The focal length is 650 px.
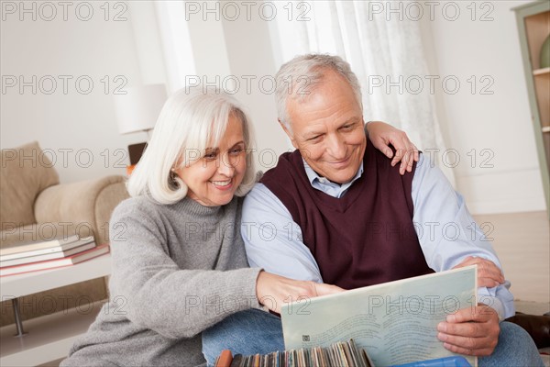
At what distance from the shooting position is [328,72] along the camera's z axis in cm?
154

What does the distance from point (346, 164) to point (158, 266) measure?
20.4 inches

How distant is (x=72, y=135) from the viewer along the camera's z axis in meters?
4.71

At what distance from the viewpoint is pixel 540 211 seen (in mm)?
4605

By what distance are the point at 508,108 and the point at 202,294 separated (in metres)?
4.04

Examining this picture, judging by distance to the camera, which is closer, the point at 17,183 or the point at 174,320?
the point at 174,320

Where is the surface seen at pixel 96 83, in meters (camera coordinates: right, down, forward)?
(-1.32, -0.74, 4.84)

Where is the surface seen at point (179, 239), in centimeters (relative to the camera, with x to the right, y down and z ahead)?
(-22, 13, 150)

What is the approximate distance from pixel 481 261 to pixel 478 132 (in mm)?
3887

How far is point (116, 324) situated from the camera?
1498 mm

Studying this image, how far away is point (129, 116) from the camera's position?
13.8 ft

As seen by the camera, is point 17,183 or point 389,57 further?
point 389,57

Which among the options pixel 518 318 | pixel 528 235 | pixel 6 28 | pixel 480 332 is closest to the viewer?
pixel 480 332

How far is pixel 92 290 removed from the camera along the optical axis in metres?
3.60

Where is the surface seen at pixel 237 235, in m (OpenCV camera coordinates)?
(-0.09, 0.13, 1.62)

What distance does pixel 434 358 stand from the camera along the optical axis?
109cm

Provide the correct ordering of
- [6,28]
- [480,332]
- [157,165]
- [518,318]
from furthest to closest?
[6,28]
[518,318]
[157,165]
[480,332]

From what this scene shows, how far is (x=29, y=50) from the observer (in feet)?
15.0

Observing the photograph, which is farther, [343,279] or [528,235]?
[528,235]

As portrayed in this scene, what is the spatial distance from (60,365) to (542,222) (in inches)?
134

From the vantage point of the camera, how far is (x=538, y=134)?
4.12 metres

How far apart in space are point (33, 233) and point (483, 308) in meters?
2.88

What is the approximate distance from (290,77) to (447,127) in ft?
12.6
